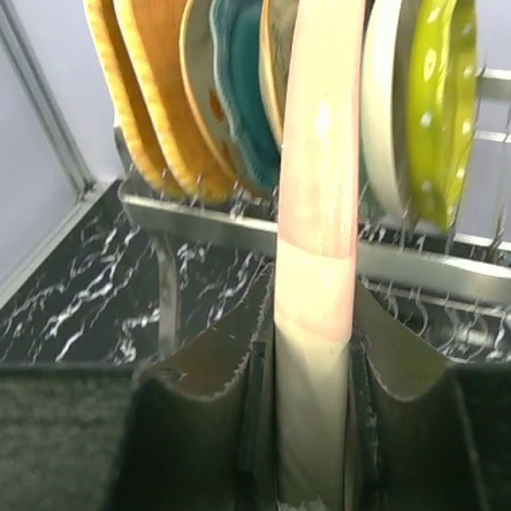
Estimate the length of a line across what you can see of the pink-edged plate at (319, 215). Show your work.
Physical size ≈ 1.5 cm
Edge pixels: (278, 221), (358, 224)
Size in pixels = √((358 − 278)² + (224 − 221)²) = 80 px
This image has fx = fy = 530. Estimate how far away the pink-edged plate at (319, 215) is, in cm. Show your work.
Depth = focal length × physical size ÷ size in pixels = 530 × 1.5 ÷ 80 = 9.9 cm
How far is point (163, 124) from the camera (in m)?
0.350
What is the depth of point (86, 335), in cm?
75.3
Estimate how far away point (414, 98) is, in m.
0.314
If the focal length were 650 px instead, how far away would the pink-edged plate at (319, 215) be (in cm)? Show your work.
Depth = focal length × physical size ÷ size in pixels = 650 × 1.5 ÷ 80 = 12.2 cm
